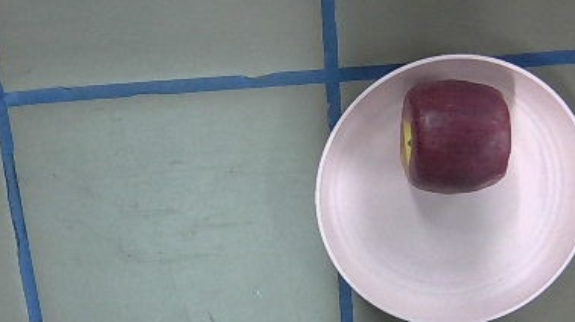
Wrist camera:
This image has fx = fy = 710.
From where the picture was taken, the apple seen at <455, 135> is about 17.3 in away.
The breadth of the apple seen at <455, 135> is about 2.8 in.
